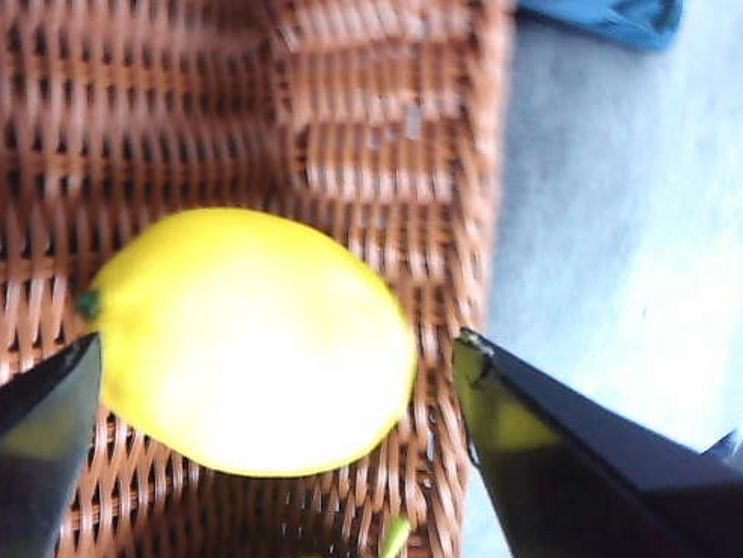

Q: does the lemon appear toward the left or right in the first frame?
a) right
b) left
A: b) left
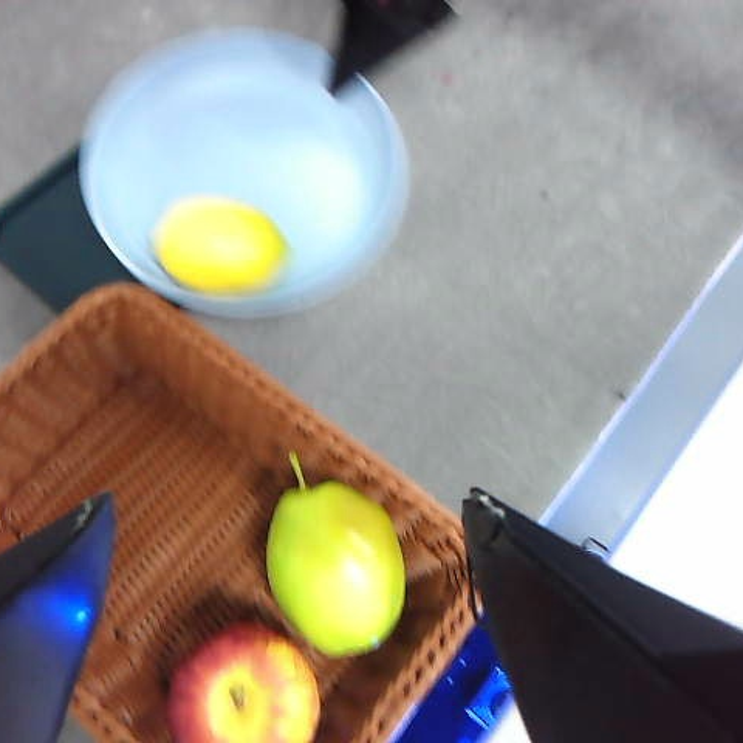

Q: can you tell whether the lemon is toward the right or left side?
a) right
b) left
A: b) left
